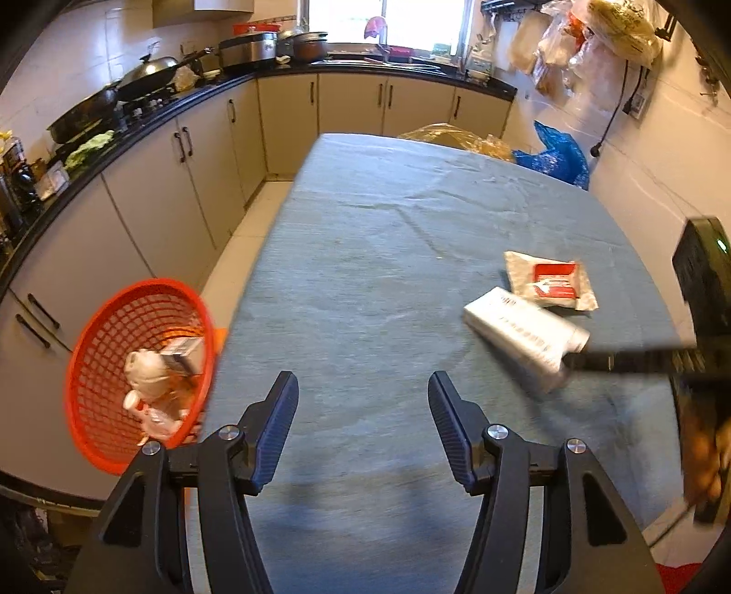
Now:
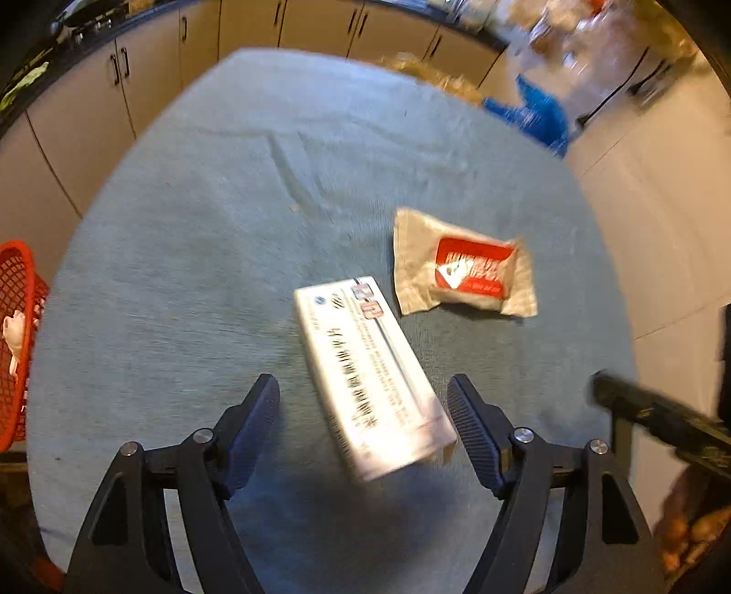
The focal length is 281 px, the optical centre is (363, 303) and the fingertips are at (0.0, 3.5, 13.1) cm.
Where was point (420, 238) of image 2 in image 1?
[522, 267]
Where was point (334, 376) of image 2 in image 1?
[521, 339]
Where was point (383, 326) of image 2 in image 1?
[530, 312]
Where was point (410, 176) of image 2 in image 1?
[497, 230]
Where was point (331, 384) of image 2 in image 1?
[521, 342]
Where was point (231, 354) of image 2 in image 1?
[432, 349]
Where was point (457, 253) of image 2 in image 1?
[543, 274]
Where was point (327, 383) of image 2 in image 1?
[518, 342]
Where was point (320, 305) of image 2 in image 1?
[491, 307]
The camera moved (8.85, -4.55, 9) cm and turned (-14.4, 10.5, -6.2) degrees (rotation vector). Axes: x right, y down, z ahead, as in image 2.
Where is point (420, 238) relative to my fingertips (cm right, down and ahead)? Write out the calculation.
In image 1: (522, 267)
Lens distortion: too large to triangulate
Estimated depth ≈ 18.4 cm
Right of the camera ≈ 3.8 cm
Down from the camera ≈ -4.4 cm
Offset = (right, down, depth) - fingertips = (3.8, -4.4, 18.4) - (0.0, 3.5, 13.1) = (3.8, -7.9, 5.3) cm
Is that point where the fingertips would close? no
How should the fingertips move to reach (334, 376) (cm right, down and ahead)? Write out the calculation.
In image 1: (521, 339)
Lens distortion: too large to triangulate
Estimated depth ≈ 13.2 cm
Right of the camera = (x - centre x) × depth / focal length = (334 - 363) × 13.2 / 281 = -1.4 cm
Down from the camera = (y - centre y) × depth / focal length = (376 - 303) × 13.2 / 281 = 3.4 cm
Offset = (right, down, depth) - fingertips = (-1.4, 3.4, 13.2) - (0.0, 3.5, 13.1) = (-1.4, -0.1, 0.1) cm
Is that point where the fingertips would close? yes
